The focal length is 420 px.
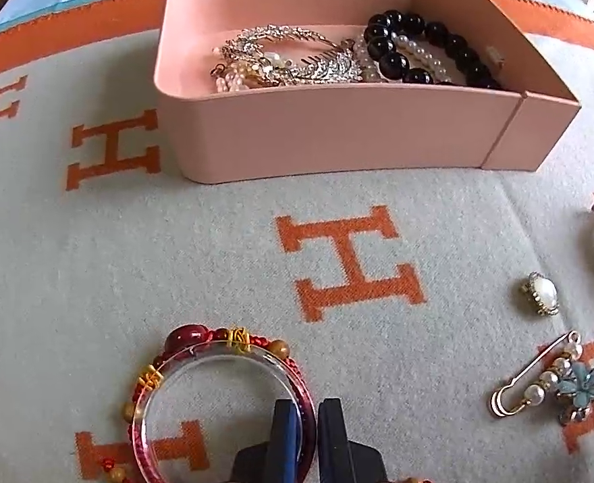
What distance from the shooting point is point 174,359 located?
129 mm

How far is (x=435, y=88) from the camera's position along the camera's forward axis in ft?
0.461

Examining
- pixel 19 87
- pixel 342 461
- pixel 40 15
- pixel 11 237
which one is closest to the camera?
pixel 342 461

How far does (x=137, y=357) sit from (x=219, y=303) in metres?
0.035

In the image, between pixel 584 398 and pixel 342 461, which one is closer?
pixel 342 461

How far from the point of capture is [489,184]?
0.181 metres

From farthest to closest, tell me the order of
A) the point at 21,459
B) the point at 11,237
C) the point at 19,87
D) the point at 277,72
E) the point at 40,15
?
the point at 40,15, the point at 19,87, the point at 277,72, the point at 11,237, the point at 21,459

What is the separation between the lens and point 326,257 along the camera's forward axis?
15.5 cm

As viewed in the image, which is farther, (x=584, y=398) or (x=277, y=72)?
(x=277, y=72)

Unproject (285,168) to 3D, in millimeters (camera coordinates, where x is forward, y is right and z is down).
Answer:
(169, -5, -30)

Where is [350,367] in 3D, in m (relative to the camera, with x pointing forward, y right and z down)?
(0.134, 0.018, 0.042)

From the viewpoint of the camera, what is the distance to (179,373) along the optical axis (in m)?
0.130

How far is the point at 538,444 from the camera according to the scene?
12.1cm

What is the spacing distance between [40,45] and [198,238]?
0.732 ft

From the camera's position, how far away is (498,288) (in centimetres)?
15.3

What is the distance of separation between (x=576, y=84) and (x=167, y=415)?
33.6 centimetres

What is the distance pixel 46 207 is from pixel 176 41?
99mm

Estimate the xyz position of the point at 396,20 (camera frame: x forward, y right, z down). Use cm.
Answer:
(22.4, 5.9, -13.7)

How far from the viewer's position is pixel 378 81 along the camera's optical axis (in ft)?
0.649

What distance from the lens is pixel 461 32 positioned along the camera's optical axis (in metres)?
0.224

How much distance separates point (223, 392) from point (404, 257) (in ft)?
0.275

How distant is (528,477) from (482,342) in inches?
2.15

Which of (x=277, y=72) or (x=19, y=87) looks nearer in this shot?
(x=277, y=72)
